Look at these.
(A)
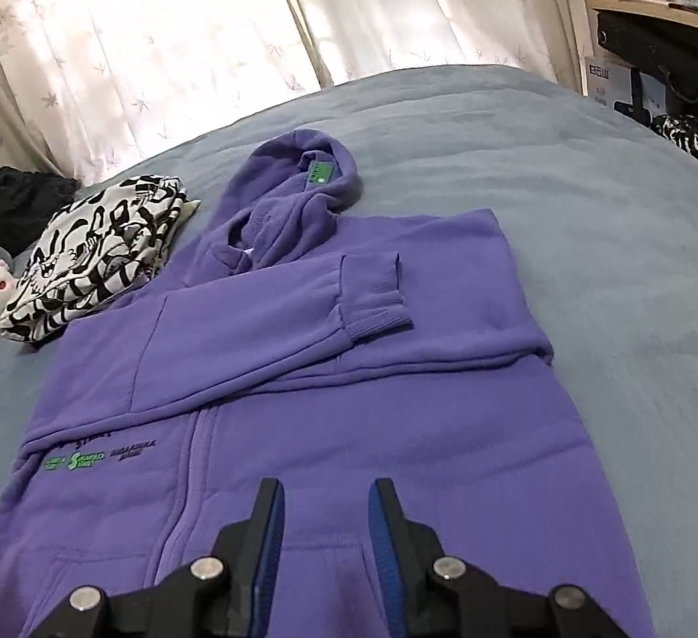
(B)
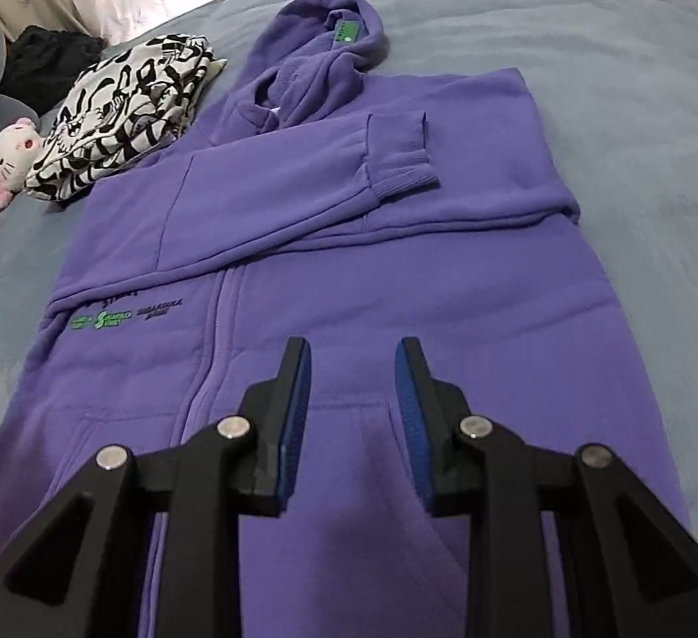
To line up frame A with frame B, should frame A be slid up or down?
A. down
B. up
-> B
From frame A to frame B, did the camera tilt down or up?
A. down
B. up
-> A
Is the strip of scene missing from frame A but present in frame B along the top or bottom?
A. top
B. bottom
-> B
